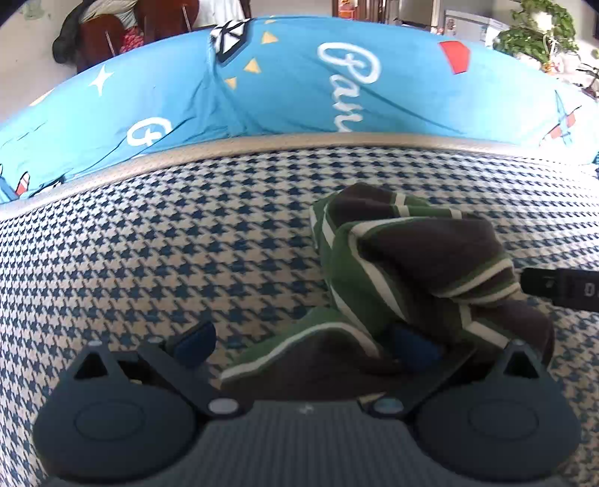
I need to know which is nearer the camera, the point at column 105, row 238 or the point at column 79, row 171. Use a full sentence. Looking at the point at column 105, row 238 and the point at column 79, row 171, what sits nearer the lens is the point at column 105, row 238.
Depth reading at the point at column 365, row 242 in cm? Use a full sentence. The z-distance from the camera to the point at column 365, row 242 is 13.0 cm.
I need the actual distance from the point at column 105, row 238 to the point at column 432, row 280, not the on-screen one. Measure in cm. Use a full sentence. The point at column 105, row 238 and the point at column 432, row 280 sit about 32.3 cm from each other.
Which object lies further away from the lens, the point at column 242, row 217 or the point at column 432, row 280? Use a full sentence. As for the point at column 242, row 217 and the point at column 432, row 280, the farther away is the point at column 242, row 217.
What distance is the point at column 273, row 329 from the camera at in cm? Use a full sentence. Looking through the camera, the point at column 273, row 329 is about 20.2 cm away.
